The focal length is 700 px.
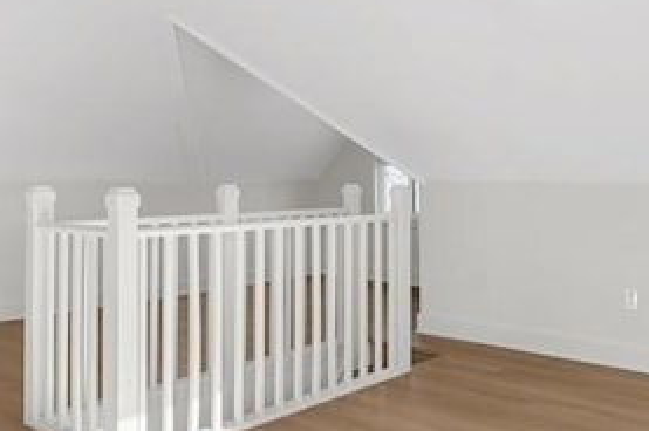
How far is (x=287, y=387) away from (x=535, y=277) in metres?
1.85

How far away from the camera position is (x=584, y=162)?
414cm

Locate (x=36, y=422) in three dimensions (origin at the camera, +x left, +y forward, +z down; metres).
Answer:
(1.30, 3.19, 0.94)

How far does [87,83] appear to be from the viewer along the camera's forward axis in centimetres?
502

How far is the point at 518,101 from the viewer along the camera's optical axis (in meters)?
3.84

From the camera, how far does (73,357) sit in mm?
3027

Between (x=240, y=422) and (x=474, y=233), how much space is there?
7.79ft

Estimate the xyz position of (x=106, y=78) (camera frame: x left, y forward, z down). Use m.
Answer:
(1.57, 5.05, -0.99)

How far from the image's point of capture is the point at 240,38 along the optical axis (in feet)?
14.7

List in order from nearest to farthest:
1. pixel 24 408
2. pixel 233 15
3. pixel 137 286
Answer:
pixel 137 286 < pixel 24 408 < pixel 233 15

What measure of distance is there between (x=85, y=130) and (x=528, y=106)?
3.44 meters

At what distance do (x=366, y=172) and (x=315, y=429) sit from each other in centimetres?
470

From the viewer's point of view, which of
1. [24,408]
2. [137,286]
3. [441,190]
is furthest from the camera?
[441,190]

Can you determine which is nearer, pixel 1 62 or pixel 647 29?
pixel 647 29

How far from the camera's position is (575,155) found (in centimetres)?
411

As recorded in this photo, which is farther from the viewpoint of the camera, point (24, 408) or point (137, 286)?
point (24, 408)

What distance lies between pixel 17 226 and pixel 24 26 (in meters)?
1.98

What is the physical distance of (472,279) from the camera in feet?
16.1

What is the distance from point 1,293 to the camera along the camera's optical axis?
563 cm

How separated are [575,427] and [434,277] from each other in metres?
2.05

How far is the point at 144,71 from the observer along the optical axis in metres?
5.14

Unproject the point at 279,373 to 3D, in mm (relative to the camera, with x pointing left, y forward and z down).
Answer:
(219, 3517, 792)

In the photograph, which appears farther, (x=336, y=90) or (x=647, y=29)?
(x=336, y=90)
